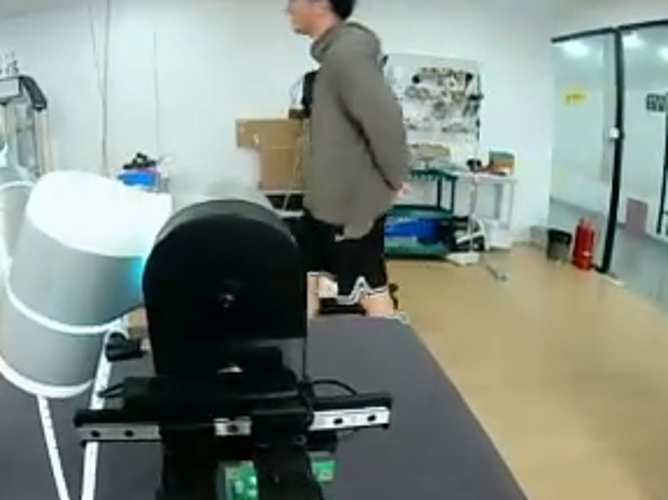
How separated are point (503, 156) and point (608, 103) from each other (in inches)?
47.62

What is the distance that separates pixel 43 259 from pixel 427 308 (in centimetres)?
281.4

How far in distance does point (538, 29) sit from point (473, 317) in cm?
335.1

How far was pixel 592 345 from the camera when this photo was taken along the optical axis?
2.533 meters

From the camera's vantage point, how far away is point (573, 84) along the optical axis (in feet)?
14.276

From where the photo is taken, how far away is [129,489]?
413 mm

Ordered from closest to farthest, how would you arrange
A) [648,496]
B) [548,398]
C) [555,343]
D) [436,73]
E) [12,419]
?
[12,419] < [648,496] < [548,398] < [555,343] < [436,73]

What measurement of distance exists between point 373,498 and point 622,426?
185.7 centimetres

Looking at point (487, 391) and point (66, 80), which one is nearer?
point (487, 391)

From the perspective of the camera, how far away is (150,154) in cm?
395.8

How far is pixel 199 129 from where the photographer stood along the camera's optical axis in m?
3.995

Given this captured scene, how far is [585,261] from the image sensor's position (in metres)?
4.155

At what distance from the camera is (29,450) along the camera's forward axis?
1.491 ft

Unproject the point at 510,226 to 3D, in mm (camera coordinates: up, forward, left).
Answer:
(287, 4724, -1766)

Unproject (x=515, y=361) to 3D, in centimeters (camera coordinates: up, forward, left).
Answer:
(-52.4, 231.0, -92.1)

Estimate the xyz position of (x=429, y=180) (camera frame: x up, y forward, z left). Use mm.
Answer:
(643, 4342, -853)

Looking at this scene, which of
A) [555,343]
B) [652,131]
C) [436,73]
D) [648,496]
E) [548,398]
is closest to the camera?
[648,496]

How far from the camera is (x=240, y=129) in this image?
381.6 centimetres

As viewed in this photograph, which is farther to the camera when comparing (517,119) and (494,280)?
(517,119)

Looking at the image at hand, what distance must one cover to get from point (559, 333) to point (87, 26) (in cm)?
428.7

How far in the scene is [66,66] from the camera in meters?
3.622

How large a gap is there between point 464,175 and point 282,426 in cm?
430.5

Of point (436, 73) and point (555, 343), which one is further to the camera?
point (436, 73)
